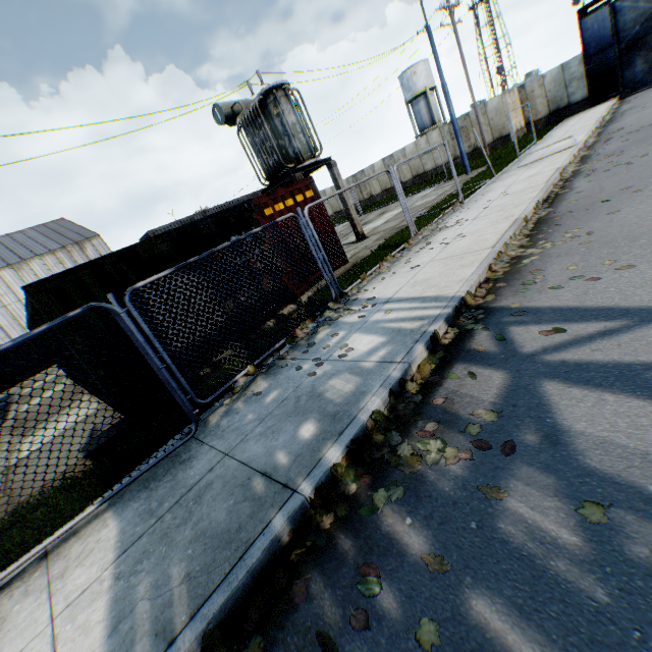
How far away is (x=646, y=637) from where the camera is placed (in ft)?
4.74

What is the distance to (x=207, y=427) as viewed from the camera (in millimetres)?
4715

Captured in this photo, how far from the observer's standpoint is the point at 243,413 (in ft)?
15.1

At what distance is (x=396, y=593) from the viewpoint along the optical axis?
6.59 ft

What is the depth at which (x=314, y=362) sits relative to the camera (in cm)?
511

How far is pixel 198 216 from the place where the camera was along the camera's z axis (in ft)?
89.8

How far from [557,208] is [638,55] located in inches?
1008

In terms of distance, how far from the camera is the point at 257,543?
2.54m

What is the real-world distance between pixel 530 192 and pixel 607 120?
12467 mm

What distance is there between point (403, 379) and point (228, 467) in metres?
2.20

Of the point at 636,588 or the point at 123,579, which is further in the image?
the point at 123,579

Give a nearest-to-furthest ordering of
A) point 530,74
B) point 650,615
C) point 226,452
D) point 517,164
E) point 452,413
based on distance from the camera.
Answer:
1. point 650,615
2. point 452,413
3. point 226,452
4. point 517,164
5. point 530,74

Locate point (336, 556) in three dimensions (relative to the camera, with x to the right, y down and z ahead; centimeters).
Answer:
(8, 169, 238)

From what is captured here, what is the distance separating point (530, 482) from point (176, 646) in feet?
8.44

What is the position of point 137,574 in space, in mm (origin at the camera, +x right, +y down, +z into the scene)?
(-1622, 2130, 2799)

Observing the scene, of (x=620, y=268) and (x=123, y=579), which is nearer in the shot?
(x=123, y=579)

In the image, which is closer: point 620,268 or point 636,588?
point 636,588

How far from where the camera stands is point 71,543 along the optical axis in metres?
3.62

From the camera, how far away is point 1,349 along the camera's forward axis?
2939 millimetres

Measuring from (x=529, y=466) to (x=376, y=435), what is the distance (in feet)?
4.42

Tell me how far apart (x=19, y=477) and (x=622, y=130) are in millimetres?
20399

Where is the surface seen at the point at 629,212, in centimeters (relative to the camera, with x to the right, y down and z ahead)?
(507, -190, 546)

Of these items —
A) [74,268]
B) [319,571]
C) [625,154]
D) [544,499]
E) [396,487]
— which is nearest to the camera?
[544,499]
